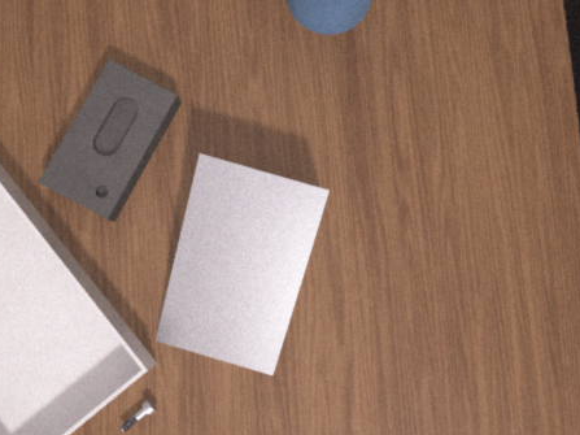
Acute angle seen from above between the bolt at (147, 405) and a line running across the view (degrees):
40
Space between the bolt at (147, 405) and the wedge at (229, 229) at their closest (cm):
4
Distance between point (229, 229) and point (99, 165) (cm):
9
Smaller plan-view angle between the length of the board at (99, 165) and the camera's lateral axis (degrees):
62
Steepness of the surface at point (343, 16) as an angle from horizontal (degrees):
90
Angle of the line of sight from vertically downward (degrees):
7
